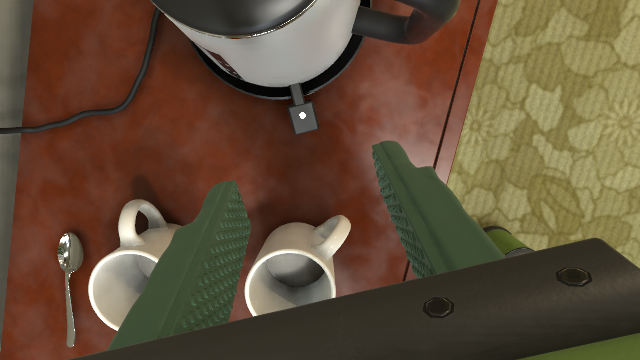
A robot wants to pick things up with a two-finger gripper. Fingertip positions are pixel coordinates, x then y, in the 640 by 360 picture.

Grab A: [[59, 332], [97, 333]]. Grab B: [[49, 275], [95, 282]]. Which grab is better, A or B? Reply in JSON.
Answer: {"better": "B", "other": "slips"}

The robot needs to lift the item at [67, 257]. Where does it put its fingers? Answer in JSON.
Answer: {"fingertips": [[60, 280], [85, 281]]}

